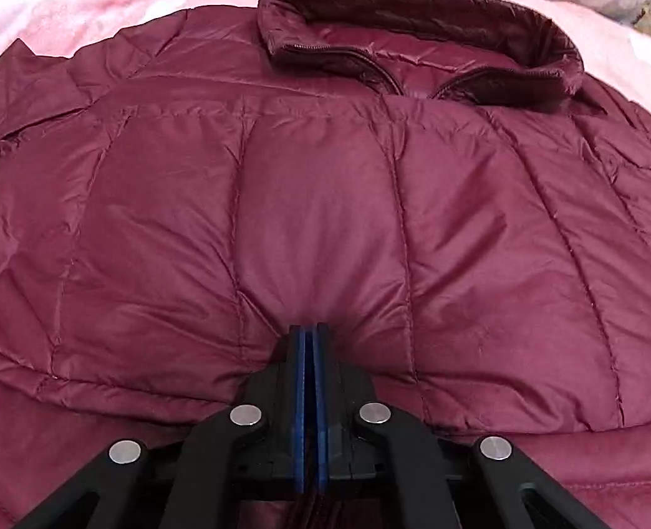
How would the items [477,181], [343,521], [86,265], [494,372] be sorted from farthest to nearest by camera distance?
[477,181], [86,265], [494,372], [343,521]

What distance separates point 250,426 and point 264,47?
0.241 metres

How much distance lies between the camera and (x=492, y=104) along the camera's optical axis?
0.662ft

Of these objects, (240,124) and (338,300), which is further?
(240,124)

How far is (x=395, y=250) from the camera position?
133mm

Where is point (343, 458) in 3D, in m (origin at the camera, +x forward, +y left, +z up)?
(0.070, -0.004, -0.038)

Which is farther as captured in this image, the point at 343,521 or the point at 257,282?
the point at 257,282

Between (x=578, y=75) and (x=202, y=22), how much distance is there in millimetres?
284

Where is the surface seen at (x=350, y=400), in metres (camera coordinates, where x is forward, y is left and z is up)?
(0.085, -0.006, -0.031)

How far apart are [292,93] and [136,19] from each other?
0.268 metres

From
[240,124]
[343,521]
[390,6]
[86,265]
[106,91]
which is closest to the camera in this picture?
[343,521]

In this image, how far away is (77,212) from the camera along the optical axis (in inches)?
5.68

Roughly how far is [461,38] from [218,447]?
31.1 centimetres

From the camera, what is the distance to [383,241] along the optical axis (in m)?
0.134

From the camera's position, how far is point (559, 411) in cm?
9.9

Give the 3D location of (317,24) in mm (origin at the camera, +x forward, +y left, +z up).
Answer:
(264, 4, 189)

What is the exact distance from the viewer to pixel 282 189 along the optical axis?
14.9 centimetres

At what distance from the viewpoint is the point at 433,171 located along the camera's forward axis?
0.517ft

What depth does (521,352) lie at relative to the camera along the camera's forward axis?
0.360 feet

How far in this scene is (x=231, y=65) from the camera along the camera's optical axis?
21.7cm

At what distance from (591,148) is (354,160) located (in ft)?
0.470

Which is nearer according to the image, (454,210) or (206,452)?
(206,452)

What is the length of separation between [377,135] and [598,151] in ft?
0.436
